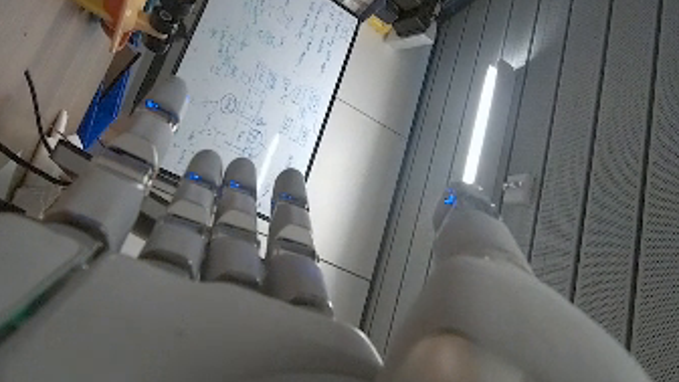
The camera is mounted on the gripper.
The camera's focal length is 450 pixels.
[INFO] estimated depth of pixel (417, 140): 2.568 meters.
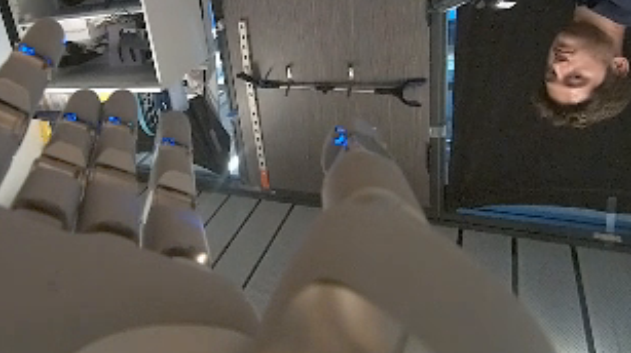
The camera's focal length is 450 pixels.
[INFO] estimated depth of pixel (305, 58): 2.010 meters.
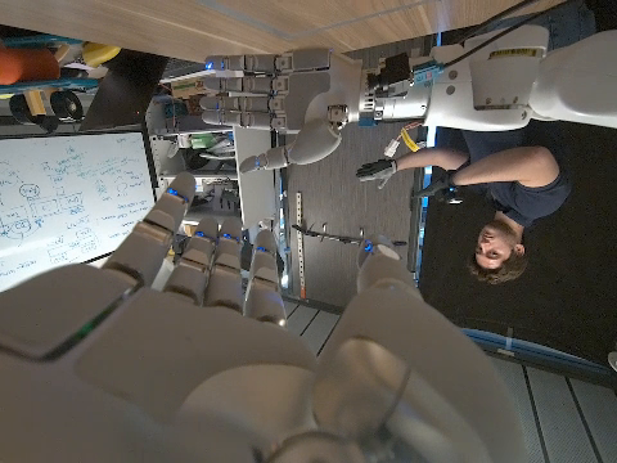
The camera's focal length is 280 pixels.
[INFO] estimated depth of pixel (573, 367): 1.727 meters.
